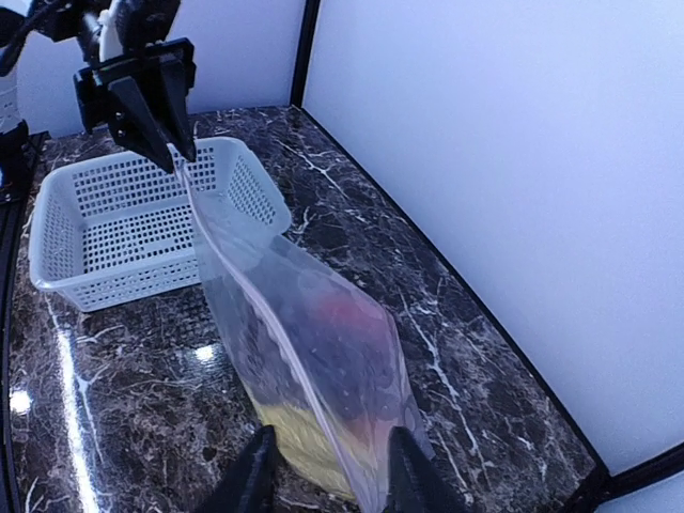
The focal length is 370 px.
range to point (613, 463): 0.39m.
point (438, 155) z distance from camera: 0.63m.
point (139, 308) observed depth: 0.45m.
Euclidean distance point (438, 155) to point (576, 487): 0.59m.
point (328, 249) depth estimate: 0.60m.
